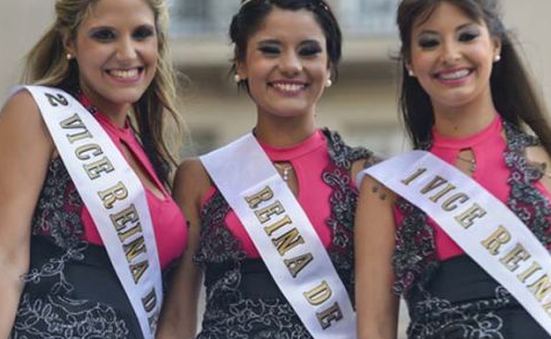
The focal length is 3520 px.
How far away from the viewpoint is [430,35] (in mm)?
8234

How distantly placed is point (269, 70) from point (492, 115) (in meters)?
0.57

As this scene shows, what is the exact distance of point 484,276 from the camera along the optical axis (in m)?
7.90

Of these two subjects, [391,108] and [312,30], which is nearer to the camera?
[312,30]

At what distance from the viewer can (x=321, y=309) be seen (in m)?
8.29

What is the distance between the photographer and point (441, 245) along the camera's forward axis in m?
8.02

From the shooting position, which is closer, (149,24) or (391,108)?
(149,24)

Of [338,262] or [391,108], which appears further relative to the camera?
[391,108]

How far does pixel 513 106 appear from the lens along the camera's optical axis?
8.42 m

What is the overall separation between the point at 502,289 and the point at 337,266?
26.6 inches

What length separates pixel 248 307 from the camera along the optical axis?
8236 mm

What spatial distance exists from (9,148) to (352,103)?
1651cm

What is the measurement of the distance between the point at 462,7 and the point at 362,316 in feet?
2.65

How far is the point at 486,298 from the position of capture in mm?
7849

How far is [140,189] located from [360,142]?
52.3 feet

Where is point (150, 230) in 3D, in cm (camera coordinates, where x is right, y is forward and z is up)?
(-30, 832, -14)

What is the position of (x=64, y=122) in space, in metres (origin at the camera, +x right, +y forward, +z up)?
(-0.50, 8.25, 0.11)

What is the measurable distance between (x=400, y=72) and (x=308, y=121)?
10.1 inches

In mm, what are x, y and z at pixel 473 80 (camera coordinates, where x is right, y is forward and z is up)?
(459, 8155, 206)

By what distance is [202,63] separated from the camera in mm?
24335

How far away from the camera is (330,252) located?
8396 mm
